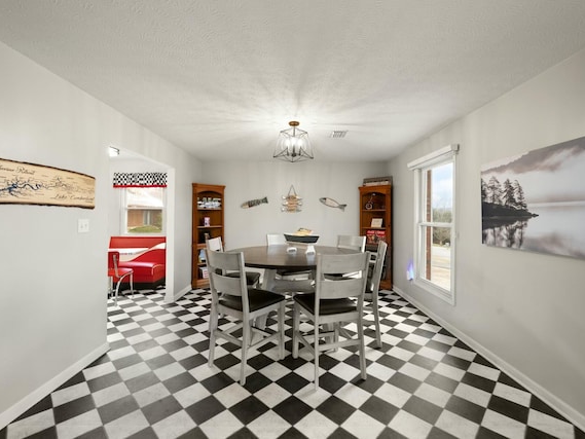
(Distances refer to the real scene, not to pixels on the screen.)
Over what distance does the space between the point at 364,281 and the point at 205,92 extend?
2.04 meters

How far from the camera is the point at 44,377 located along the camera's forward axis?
6.44 feet

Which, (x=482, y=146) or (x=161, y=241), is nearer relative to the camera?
(x=482, y=146)

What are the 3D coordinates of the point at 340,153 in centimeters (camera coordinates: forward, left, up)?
(454, -80, 109)

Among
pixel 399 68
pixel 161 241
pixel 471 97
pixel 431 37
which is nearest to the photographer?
pixel 431 37

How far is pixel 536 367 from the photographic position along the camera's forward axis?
2.01 m

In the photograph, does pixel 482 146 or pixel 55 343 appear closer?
pixel 55 343

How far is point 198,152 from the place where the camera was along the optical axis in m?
4.56

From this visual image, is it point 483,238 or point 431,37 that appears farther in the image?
point 483,238

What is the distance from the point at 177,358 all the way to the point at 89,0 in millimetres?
2580

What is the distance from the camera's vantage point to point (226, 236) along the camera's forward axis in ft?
17.2

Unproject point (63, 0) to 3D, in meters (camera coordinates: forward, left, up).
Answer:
(1.34, 1.13, 1.08)

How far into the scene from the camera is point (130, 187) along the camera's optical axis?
539cm

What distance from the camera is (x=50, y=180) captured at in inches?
79.1

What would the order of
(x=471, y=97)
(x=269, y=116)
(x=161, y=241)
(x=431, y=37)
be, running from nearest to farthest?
(x=431, y=37)
(x=471, y=97)
(x=269, y=116)
(x=161, y=241)

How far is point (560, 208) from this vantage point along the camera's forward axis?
71.6 inches

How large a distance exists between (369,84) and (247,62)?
3.19ft

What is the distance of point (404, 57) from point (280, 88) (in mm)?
953

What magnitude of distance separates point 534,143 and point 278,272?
7.84 feet

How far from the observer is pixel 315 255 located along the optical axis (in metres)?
2.81

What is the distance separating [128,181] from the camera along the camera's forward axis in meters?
5.33

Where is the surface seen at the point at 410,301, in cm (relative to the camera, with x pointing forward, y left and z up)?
(411, -177, -123)

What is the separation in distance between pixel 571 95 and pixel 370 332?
8.44 ft
